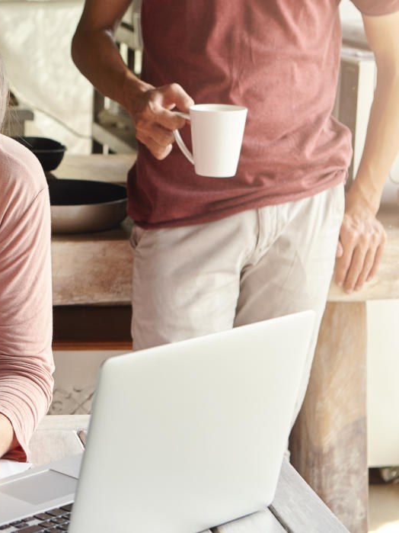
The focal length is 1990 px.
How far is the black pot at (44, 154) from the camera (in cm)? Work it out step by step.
Opposite edges: (16, 136), (50, 172)
True size: about 10.8 cm
Size in pixels = sqrt((50 - 16)^2 + (172 - 136)^2) = 50 px
Distance from the camera = focal length * true size / size in pixels = 1990 * 10.8 / 50 = 429.8 cm
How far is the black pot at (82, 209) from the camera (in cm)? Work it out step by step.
Opposite edges: (50, 206), (127, 206)
True size: about 16.8 cm
Size in pixels = 127 - 50 = 77 px
Distance from the camera = focal length * true size / size in pixels = 1990 * 16.8 / 77 = 434.2 cm
